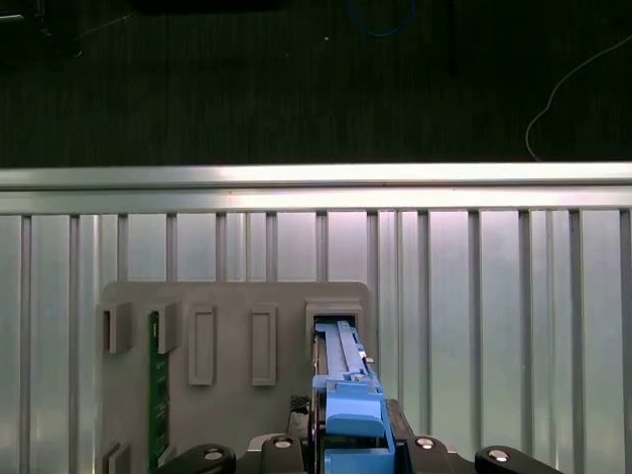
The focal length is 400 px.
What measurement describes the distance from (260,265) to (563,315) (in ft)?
0.792

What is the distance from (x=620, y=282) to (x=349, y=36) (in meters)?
1.044

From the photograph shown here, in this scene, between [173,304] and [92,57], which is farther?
[92,57]

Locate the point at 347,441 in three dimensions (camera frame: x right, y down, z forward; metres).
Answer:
(0.009, 0.060, 0.116)

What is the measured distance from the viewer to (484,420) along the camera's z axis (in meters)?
0.308

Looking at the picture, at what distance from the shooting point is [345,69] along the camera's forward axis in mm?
1141

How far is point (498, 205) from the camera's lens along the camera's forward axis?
0.311 metres

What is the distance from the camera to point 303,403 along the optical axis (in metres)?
0.141

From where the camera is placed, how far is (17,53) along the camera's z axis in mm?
1170

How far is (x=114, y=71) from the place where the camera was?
1164 mm

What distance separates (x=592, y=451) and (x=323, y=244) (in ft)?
0.873

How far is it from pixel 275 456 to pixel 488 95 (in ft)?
4.053

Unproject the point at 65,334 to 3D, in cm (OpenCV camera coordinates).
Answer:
(-19.9, 7.7, 31.4)

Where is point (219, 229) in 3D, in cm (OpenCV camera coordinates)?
(-7.6, -0.6, 31.4)

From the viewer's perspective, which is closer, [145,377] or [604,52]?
[145,377]

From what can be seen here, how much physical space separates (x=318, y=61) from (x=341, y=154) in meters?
0.279

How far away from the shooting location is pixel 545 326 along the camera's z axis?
0.309 meters

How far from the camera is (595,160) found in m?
1.123

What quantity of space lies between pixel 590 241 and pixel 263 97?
0.998m

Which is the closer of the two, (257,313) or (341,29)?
(257,313)

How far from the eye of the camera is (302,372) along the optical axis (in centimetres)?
30.1
